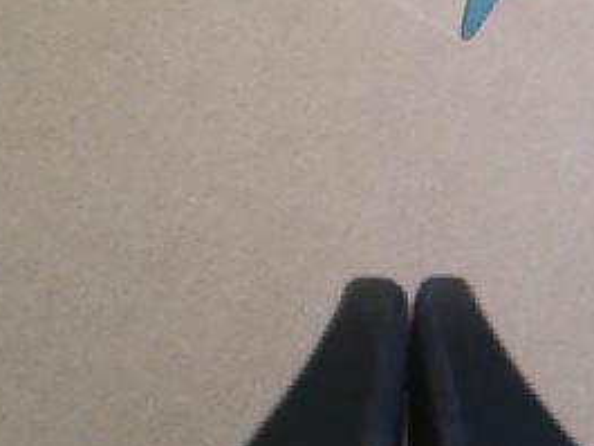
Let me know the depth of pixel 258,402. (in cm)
25.6 centimeters
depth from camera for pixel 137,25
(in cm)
27.1 centimeters
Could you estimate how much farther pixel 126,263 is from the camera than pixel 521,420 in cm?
17.3 centimeters
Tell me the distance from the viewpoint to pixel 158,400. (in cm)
25.8 centimeters
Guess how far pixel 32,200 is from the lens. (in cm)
26.8 centimeters
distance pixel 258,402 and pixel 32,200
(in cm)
7.1 centimeters
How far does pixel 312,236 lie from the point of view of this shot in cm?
26.0 centimeters
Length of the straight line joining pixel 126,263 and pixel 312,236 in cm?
4.3 centimeters
